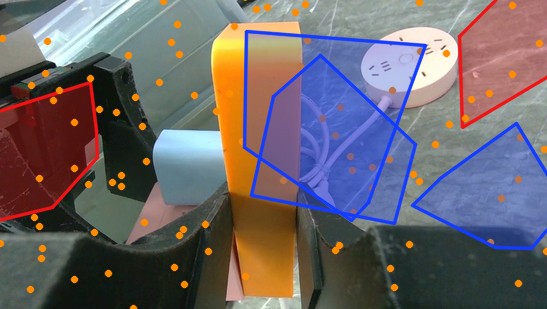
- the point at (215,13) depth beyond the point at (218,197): 14.3cm
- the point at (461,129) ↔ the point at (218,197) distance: 25.9cm
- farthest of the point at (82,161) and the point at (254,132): the point at (82,161)
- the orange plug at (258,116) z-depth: 10.4cm
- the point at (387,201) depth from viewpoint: 26.9cm
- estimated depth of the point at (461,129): 27.4cm
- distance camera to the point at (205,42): 27.6cm
